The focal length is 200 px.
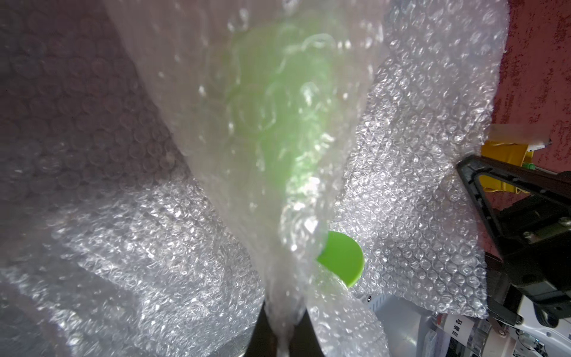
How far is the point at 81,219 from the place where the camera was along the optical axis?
4.34 inches

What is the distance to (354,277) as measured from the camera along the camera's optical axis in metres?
0.15

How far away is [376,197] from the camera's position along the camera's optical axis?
20.2 centimetres

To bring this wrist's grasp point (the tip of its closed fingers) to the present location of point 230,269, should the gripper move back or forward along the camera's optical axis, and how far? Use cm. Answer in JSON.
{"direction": "forward", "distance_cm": 7.2}

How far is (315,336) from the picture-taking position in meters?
0.06

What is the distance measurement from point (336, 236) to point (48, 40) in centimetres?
21.6

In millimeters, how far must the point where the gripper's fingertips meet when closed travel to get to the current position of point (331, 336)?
45

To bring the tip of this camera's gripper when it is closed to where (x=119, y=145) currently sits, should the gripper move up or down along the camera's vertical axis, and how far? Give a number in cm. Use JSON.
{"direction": "up", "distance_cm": 6.7}

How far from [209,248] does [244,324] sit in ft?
0.34

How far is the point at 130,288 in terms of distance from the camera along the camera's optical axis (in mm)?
129

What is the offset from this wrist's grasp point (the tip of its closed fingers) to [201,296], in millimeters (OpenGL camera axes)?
(-65, -38, -64)

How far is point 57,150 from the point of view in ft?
0.34

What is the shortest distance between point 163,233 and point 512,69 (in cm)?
70.9

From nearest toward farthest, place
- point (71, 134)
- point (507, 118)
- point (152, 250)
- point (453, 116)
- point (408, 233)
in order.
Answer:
point (71, 134) → point (152, 250) → point (453, 116) → point (408, 233) → point (507, 118)

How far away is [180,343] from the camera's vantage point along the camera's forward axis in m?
0.16

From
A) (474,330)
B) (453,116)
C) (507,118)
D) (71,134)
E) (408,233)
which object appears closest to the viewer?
(71,134)

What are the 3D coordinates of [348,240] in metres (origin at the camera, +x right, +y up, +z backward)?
(0.057, -0.053, -0.178)

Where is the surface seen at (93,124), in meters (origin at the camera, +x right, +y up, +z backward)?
(-0.102, 0.026, -0.108)

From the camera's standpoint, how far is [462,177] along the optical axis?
0.17 metres

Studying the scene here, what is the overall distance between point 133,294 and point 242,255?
7.4cm

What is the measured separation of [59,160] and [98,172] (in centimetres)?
1.7

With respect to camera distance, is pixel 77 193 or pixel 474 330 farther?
pixel 474 330

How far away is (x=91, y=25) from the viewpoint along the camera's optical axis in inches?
3.91

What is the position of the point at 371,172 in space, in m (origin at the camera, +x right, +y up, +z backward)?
(0.085, 0.004, -0.193)

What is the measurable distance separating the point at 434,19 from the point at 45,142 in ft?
0.82

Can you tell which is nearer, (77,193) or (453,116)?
(77,193)
